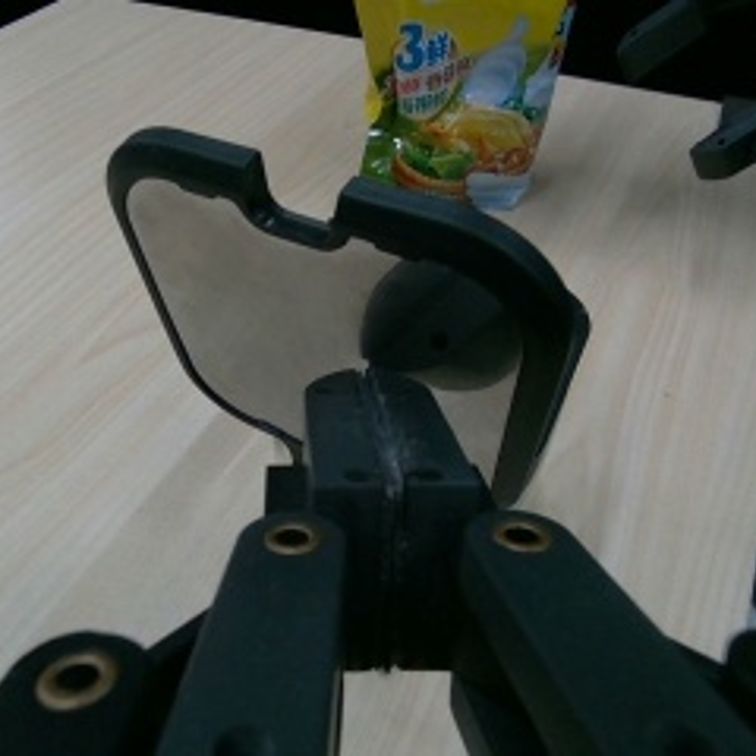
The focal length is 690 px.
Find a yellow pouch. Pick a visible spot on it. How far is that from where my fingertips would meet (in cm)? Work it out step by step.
Where the fingertips would meet: pixel (367, 423), depth ≈ 11.4 cm
Yellow pouch: pixel (464, 55), depth ≈ 30.1 cm
Ahead = object depth − fingertip depth = 30.1 − 11.4 = 18.7 cm
Right of the fingertips ≈ 5.9 cm
Down from the fingertips ≈ -15.1 cm
Distance = √(ahead² + right² + down²) = √(18.7² + 5.9² + (-15.1)²) = 24.7 cm
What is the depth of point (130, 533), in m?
0.235
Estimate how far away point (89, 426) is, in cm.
26.7
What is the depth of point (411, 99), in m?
0.312
